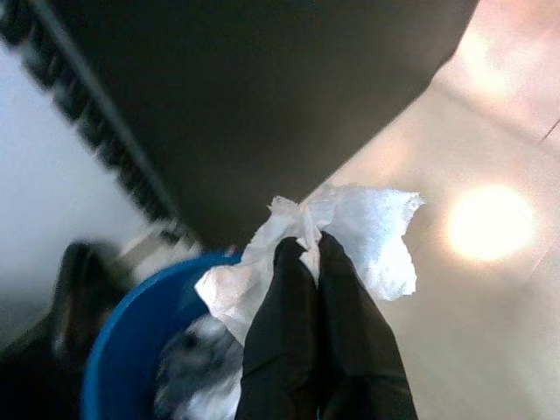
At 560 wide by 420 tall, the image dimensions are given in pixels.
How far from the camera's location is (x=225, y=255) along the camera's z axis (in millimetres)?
509

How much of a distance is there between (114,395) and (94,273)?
0.224 m

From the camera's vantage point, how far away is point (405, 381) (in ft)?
0.203

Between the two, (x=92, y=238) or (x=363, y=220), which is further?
(x=92, y=238)

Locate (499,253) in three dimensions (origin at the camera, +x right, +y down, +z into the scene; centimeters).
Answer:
(46.9, 9.1, 75.7)

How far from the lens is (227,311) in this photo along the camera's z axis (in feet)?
0.362

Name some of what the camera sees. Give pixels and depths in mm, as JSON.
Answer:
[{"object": "crumpled tissue", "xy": [351, 235], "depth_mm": 110}]

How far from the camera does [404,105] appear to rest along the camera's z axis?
2.856ft

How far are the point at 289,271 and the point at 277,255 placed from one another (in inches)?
0.58

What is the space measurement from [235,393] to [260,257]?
17.11 inches

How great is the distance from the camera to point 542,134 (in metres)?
0.903

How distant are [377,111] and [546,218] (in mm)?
454

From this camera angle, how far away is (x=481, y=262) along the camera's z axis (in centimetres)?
74.8

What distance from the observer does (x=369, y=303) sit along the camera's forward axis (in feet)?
0.236

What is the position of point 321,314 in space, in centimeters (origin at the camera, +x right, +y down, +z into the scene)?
(0.8, 2.1, 7.2)

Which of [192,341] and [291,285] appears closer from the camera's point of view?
[291,285]

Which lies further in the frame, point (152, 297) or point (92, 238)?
point (92, 238)

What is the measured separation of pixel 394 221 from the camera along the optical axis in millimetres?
106
